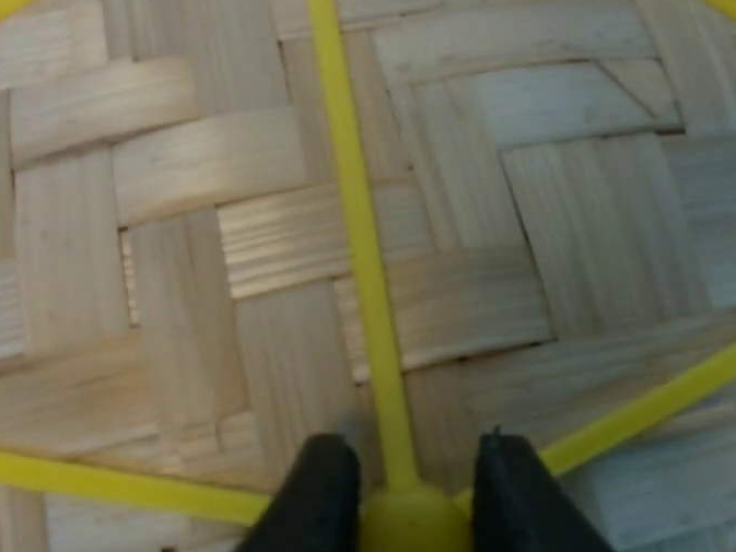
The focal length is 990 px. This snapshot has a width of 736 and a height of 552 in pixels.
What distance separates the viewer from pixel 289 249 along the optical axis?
0.139 m

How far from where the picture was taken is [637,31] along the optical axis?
0.155m

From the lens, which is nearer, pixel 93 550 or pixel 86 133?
pixel 93 550

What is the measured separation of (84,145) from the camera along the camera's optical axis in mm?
146

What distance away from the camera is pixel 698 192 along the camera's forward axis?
0.146 metres

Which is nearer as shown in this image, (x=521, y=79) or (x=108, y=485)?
(x=108, y=485)

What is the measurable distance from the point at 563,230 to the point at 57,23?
84 millimetres

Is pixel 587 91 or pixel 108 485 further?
pixel 587 91

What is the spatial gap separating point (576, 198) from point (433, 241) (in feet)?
0.074

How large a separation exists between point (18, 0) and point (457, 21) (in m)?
0.069

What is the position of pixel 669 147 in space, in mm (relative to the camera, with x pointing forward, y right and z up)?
(148, 46, 20)

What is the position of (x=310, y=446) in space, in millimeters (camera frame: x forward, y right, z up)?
(112, -7, -19)

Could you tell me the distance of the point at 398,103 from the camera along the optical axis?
148 millimetres

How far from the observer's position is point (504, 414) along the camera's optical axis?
5.11 inches

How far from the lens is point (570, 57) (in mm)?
152

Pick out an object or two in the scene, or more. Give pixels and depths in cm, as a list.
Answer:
- lid [620, 189]: 14.5 cm

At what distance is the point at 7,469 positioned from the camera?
0.131 m

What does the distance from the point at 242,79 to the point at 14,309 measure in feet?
0.153
